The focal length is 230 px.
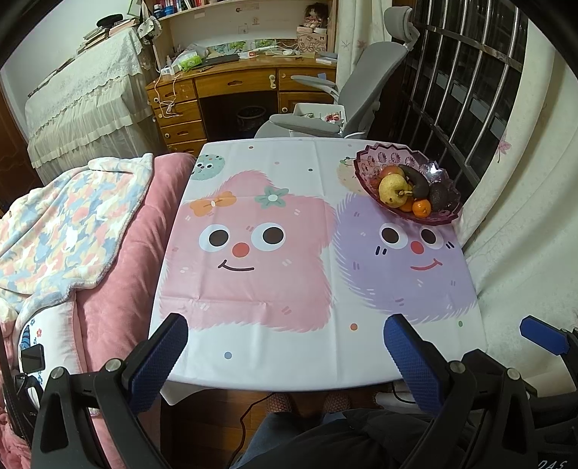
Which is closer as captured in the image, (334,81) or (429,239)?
(429,239)

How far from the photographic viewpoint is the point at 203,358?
32.5 cm

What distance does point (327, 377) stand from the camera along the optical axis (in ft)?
1.016

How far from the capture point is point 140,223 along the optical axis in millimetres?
656

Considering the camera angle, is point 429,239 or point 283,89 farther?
point 283,89

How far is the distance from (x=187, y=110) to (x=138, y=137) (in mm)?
389

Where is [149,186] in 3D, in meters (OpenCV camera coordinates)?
(-0.508, -0.183, 0.738)

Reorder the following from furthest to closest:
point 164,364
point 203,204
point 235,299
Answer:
point 203,204 > point 235,299 > point 164,364

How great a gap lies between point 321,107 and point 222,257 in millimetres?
972

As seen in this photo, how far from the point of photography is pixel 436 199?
1.436ft

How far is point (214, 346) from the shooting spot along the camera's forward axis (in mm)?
338

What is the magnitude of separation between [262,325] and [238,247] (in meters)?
0.161

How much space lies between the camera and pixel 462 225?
43.1cm

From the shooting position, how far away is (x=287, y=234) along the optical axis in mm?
465

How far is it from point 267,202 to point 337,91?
93.1 cm

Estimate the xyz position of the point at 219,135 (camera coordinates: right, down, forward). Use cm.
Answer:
(-51.7, -75.5, 160.6)

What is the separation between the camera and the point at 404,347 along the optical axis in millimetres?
84

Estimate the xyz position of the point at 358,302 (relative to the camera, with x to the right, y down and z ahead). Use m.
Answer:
(0.120, 0.117, 0.380)

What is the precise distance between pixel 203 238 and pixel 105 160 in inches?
34.51

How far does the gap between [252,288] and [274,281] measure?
41 mm

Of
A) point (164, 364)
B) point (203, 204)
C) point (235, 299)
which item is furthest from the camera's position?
point (203, 204)

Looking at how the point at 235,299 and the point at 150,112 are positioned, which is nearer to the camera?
the point at 235,299

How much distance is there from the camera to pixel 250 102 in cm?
164.3
